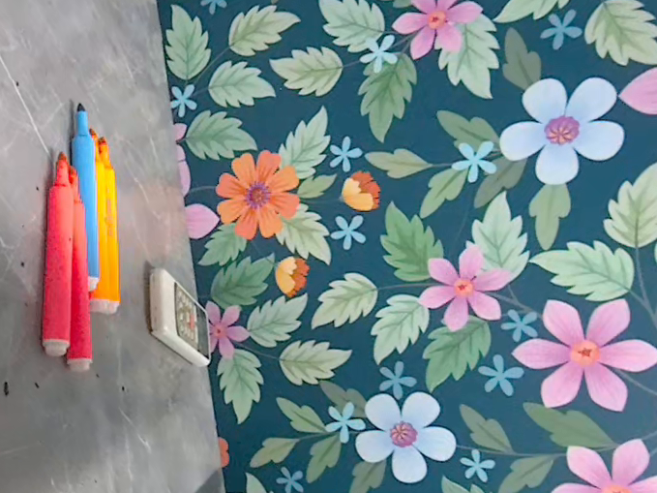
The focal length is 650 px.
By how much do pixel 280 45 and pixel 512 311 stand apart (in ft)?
1.113

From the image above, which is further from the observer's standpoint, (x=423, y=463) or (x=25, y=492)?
(x=423, y=463)

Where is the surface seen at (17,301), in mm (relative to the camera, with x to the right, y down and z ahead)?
(-158, 24, 315)

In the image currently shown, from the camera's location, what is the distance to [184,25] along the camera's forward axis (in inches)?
29.99

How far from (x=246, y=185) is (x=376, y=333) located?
0.661 ft

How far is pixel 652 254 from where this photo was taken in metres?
0.729

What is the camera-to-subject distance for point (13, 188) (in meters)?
0.330

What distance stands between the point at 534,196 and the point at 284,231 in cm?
22.2

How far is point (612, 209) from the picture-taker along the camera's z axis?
0.733 meters

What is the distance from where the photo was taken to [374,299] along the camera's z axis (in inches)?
29.39

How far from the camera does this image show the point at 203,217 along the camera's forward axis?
757 millimetres

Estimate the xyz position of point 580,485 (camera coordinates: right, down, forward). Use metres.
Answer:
(0.216, 0.213, 0.727)

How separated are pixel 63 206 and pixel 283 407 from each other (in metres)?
0.441

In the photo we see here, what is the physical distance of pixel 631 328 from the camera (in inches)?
28.68

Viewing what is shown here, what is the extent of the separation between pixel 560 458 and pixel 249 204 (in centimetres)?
37.3

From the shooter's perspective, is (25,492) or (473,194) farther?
(473,194)

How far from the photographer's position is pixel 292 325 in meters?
0.751

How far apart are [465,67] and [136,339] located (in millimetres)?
421

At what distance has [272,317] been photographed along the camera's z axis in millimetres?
752

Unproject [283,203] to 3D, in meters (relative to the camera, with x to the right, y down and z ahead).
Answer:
(-0.053, -0.043, 0.753)
